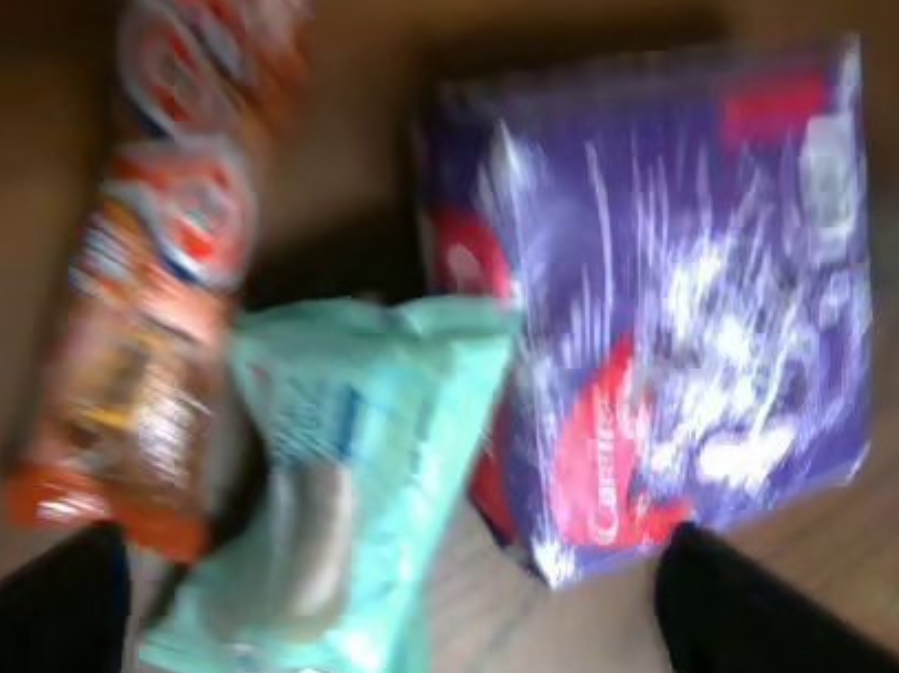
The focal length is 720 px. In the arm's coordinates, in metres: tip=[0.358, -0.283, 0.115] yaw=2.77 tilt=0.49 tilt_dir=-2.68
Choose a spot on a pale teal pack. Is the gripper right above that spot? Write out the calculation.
Pale teal pack: pixel (369, 380)
Going straight down, the gripper lands at: (266, 411)
Error right in the picture ~ 0.022 m
Error up in the picture ~ 0.010 m
Picture right, in the arm's axes = (cos(yaw), sin(yaw)) = (cos(2.77), sin(2.77)) = (-0.932, 0.363)
Picture up, in the arm's axes = (-sin(yaw), cos(yaw)) = (-0.363, -0.932)
Move = error right * picture right + error up * picture up = 0.022 * (-0.932, 0.363) + 0.010 * (-0.363, -0.932) = (-0.024, -0.001) m
New position = tip + move = (0.358, -0.283) + (-0.024, -0.001) = (0.334, -0.284) m
Length of the move = sqrt((-0.024)**2 + (-0.001)**2) = 0.024 m
Lined up (within 0.02 m)? 0.024 >= 0.02, so no
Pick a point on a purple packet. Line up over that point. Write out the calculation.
Purple packet: pixel (643, 188)
Going straight down, the gripper lands at: (266, 411)
Error right in the picture ~ 0.085 m
Error up in the picture ~ 0.056 m
Picture right, in the arm's axes = (cos(yaw), sin(yaw)) = (cos(2.77), sin(2.77)) = (-0.932, 0.363)
Picture up, in the arm's axes = (-sin(yaw), cos(yaw)) = (-0.363, -0.932)
Move = error right * picture right + error up * picture up = 0.085 * (-0.932, 0.363) + 0.056 * (-0.363, -0.932) = (-0.100, -0.021) m
New position = tip + move = (0.358, -0.283) + (-0.100, -0.021) = (0.258, -0.304) m
Length of the move = sqrt((-0.100)**2 + (-0.021)**2) = 0.102 m
Already lined up (within 0.02 m)? 0.102 >= 0.02, so no
